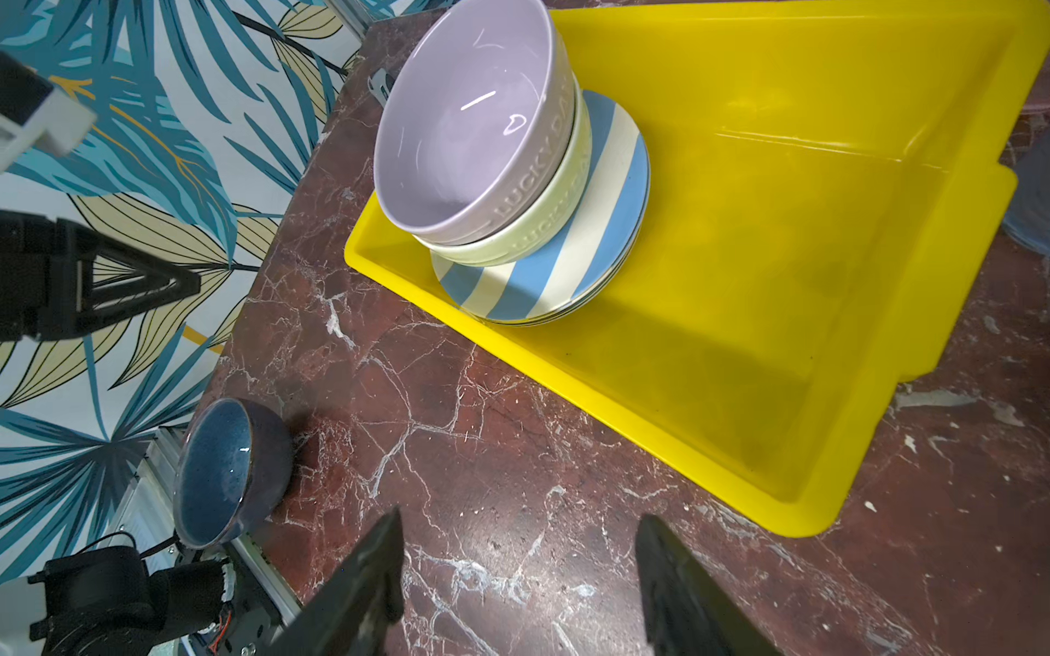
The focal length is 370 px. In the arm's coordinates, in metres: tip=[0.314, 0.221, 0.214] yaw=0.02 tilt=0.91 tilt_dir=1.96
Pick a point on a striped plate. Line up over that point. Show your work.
Striped plate: at (530, 290)
Where the gripper would land: (632, 490)
Offset right in the image: about -0.055 m
Offset up in the image: about 0.140 m
Image right, in the arm's axes = (cos(yaw), sin(yaw)) = (cos(0.02), sin(0.02)) = (1.000, 0.020)
Image up, in the arm's axes = (-sin(yaw), cos(yaw)) = (-0.020, 1.000)
Move = offset right * image right + offset up * image up = -0.055 * (1.000, 0.020) + 0.140 * (-0.020, 1.000) = (-0.058, 0.139) m
Target = tip + move = (0.314, 0.221) + (-0.058, 0.139) = (0.256, 0.360) m
Distance to move = sqrt((-0.058)^2 + 0.139^2) = 0.151 m
Lined up before the move (within 0.02 m)? 0.151 >= 0.02, so no
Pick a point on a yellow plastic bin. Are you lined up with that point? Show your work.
Yellow plastic bin: at (826, 119)
Where the gripper would land: (632, 490)
Offset right in the image: about 0.155 m
Offset up in the image: about 0.214 m
Image right, in the arm's axes = (cos(yaw), sin(yaw)) = (cos(0.02), sin(0.02)) = (1.000, 0.020)
Image up, in the arm's axes = (-sin(yaw), cos(yaw)) = (-0.020, 1.000)
Move = offset right * image right + offset up * image up = 0.155 * (1.000, 0.020) + 0.214 * (-0.020, 1.000) = (0.151, 0.217) m
Target = tip + move = (0.314, 0.221) + (0.151, 0.217) = (0.465, 0.438) m
Distance to move = sqrt(0.151^2 + 0.217^2) = 0.264 m
Lined up (within 0.02 m)? 0.264 >= 0.02, so no
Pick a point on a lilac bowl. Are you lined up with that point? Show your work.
Lilac bowl: at (476, 126)
Where the gripper would land: (632, 490)
Offset right in the image: about -0.073 m
Offset up in the image: about 0.252 m
Image right, in the arm's axes = (cos(yaw), sin(yaw)) = (cos(0.02), sin(0.02)) = (1.000, 0.020)
Image up, in the arm's axes = (-sin(yaw), cos(yaw)) = (-0.020, 1.000)
Move = offset right * image right + offset up * image up = -0.073 * (1.000, 0.020) + 0.252 * (-0.020, 1.000) = (-0.078, 0.251) m
Target = tip + move = (0.314, 0.221) + (-0.078, 0.251) = (0.236, 0.472) m
Distance to move = sqrt((-0.078)^2 + 0.251^2) = 0.263 m
Lined up (within 0.02 m)? 0.263 >= 0.02, so no
